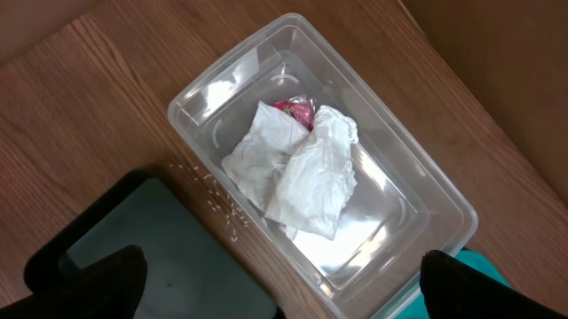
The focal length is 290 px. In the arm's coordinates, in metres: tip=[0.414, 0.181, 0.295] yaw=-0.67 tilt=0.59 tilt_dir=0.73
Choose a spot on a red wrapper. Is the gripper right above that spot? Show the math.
Red wrapper: pixel (298, 106)
Spot straight below the gripper: (260, 213)
Error right in the picture ≈ 0.048 m
Error up in the picture ≈ 0.139 m
Picture right, in the arm's axes = (cos(yaw), sin(yaw)) = (cos(-0.67), sin(-0.67)) = (0.784, -0.621)
Picture up, in the arm's axes = (-sin(yaw), cos(yaw)) = (0.621, 0.784)
Move = error right · picture right + error up · picture up = 0.048 · (0.784, -0.621) + 0.139 · (0.621, 0.784) = (0.124, 0.079) m
Goal = tip + move = (0.414, 0.181) + (0.124, 0.079) = (0.538, 0.260) m
Distance to move = √(0.124² + 0.079²) = 0.147 m
Lined up (within 0.02 m)? 0.147 ≥ 0.02, so no
